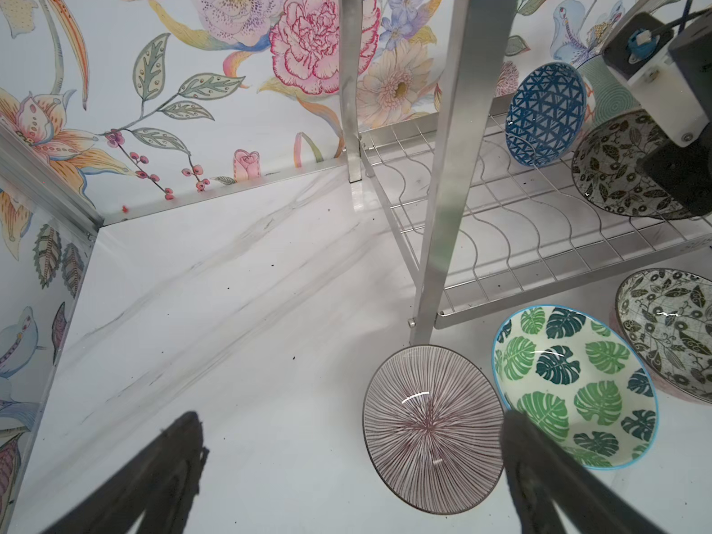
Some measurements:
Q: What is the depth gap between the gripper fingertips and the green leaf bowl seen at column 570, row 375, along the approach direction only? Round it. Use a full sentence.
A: Only counting the approach direction, the green leaf bowl seen at column 570, row 375 is forward of the fingertip plane by 15 centimeters.
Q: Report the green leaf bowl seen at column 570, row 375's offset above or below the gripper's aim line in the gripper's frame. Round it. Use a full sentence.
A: The TCP, moving up or down in the gripper's own frame to center on the green leaf bowl seen at column 570, row 375, needs to go 14 centimeters down.
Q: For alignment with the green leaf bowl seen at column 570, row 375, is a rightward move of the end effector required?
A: yep
